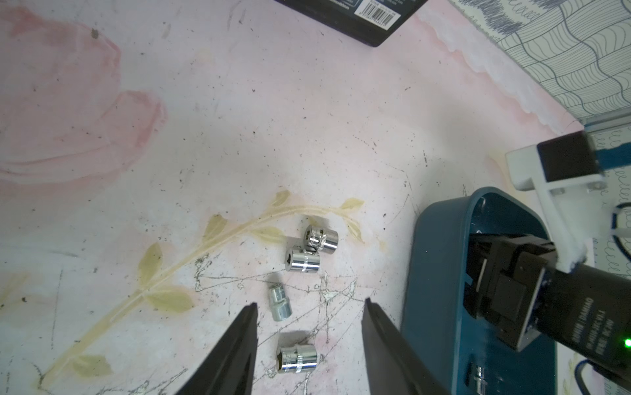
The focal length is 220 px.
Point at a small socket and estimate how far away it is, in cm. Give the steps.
Pixel: (303, 261)
Opposite edges: (286, 258), (319, 261)
Apparent size = sqrt((319 - 286)**2 + (261 - 258)**2) = 33 px
Physical size ~ 2.8 cm
Distance from the camera = focal length * physical size / apparent size = 220 * 2.8 / 33 = 18.7 cm
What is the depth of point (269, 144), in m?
0.196
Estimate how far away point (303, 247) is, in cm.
19.7
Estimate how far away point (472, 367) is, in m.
0.263
